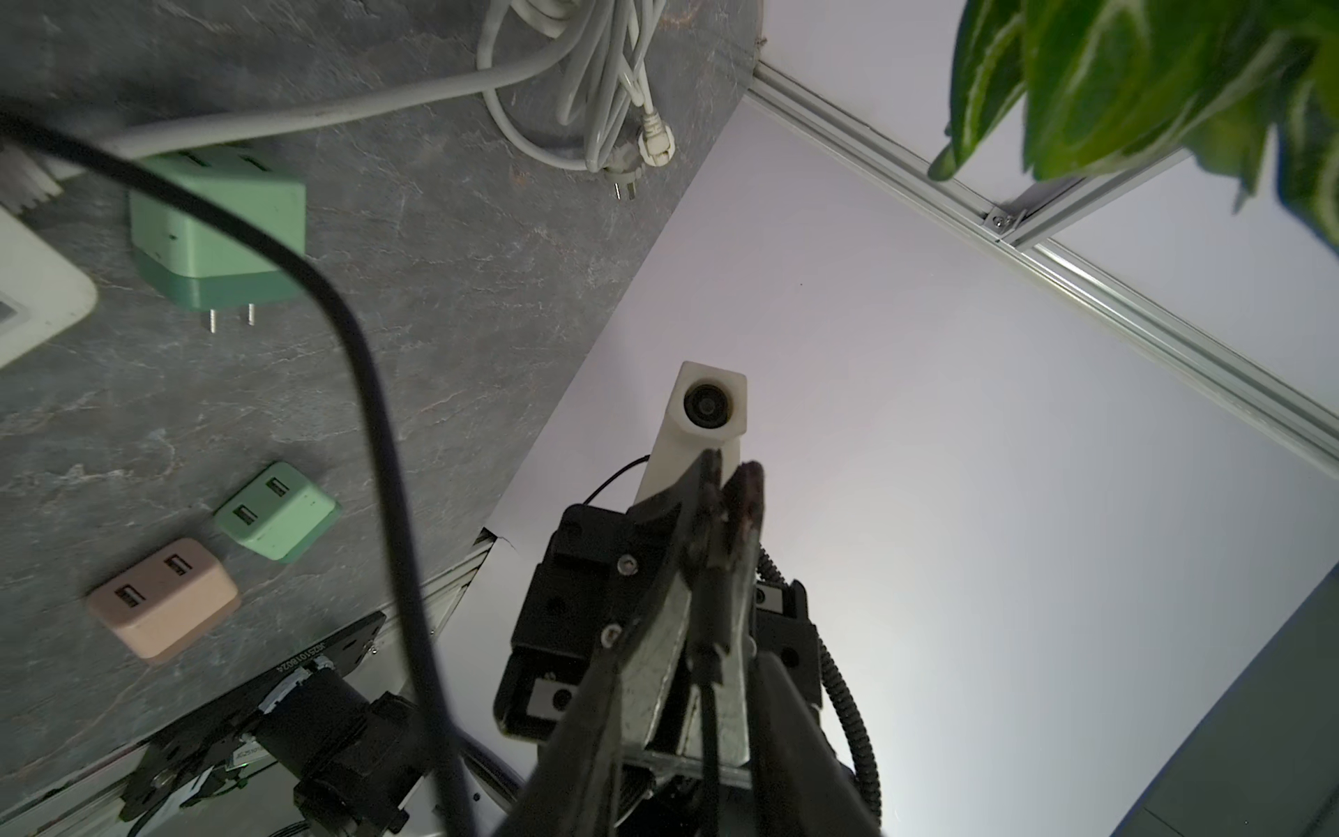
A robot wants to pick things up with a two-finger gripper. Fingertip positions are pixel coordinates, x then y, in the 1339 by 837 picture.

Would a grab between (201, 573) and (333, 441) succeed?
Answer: No

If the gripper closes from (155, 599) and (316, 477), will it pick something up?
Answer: No

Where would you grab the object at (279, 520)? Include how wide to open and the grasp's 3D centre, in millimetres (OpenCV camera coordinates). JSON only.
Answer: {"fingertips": [[234, 547], [319, 473]], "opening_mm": 52, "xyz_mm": [-231, 52, 273]}

